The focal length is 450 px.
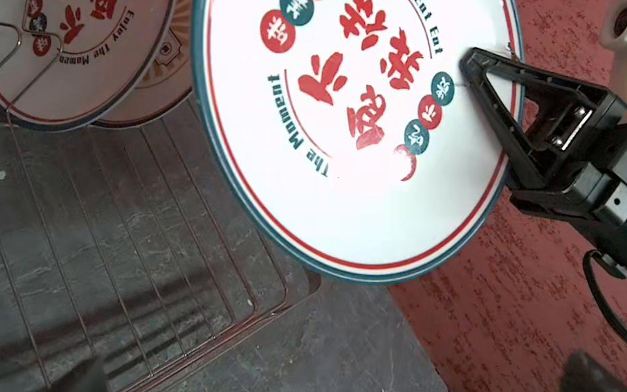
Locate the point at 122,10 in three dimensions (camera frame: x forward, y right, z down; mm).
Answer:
(325, -140, -128)

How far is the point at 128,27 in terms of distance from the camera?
12.68 inches

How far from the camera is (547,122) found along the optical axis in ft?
0.844

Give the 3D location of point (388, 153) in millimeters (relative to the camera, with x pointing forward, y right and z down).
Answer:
(247, 41, -22)

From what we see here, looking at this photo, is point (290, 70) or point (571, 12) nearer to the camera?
point (290, 70)

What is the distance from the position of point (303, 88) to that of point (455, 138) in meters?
0.098

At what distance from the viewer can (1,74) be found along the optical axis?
1.160 feet

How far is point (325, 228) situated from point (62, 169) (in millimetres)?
270

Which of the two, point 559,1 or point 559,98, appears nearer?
point 559,98

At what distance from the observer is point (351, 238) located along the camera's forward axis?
0.232 m

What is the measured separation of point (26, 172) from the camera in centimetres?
35.8

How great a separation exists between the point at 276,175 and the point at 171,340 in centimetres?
22.5

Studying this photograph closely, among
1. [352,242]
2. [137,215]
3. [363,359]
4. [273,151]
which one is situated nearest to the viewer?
[273,151]

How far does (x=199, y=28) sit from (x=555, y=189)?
190mm

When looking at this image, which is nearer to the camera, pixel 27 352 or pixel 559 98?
pixel 559 98

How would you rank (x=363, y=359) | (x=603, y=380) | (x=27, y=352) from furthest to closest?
(x=363, y=359)
(x=27, y=352)
(x=603, y=380)

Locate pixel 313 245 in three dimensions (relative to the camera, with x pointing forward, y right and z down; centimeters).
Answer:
(21.9, 0.0, 2.0)

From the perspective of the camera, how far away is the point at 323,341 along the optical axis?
0.519 m

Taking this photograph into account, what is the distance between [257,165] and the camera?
206 millimetres

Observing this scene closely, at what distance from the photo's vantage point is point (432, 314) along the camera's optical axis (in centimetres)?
73.8

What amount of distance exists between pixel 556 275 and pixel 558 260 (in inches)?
0.78

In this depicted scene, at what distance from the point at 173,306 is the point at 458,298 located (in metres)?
0.465

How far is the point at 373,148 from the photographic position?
244mm
